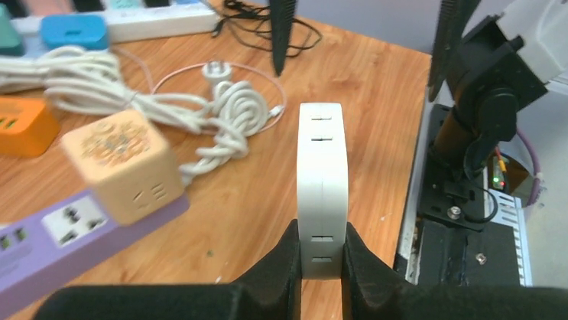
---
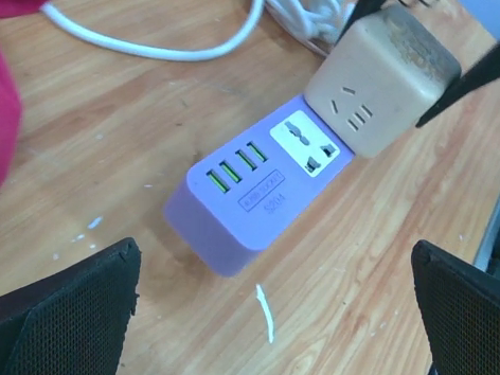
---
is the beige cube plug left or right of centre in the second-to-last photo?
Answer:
left
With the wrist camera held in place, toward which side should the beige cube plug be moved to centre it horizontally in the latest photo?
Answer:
left
